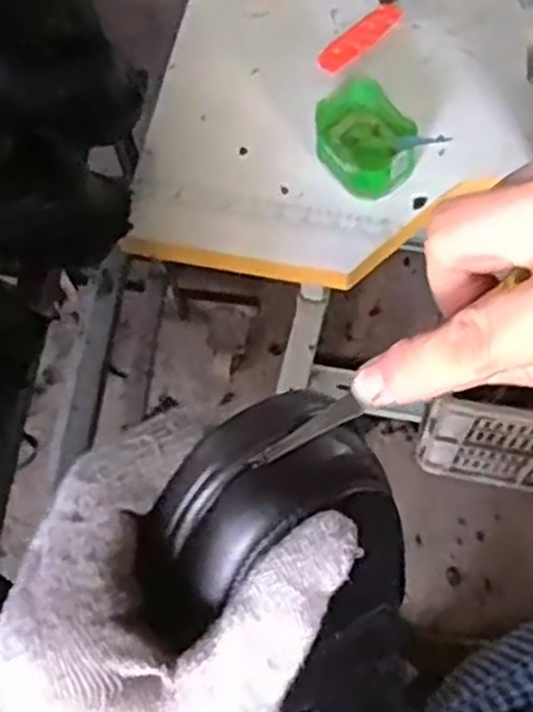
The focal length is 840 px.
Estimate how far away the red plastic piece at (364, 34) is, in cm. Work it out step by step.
Edges: (320, 69), (399, 8)
Real size ≈ 10.7 cm
Size in the image = sqrt((399 - 320)^2 + (69 - 8)^2) = 100 px
Depth = focal length * real size / size in the image = 840 * 10.7 / 100 = 89.9 cm
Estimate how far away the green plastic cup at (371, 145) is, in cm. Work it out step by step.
Edges: (323, 98), (402, 183)
Real size ≈ 11.1 cm
Size in the image = sqrt((402 - 323)^2 + (183 - 98)^2) = 116 px
Depth = focal length * real size / size in the image = 840 * 11.1 / 116 = 80.4 cm
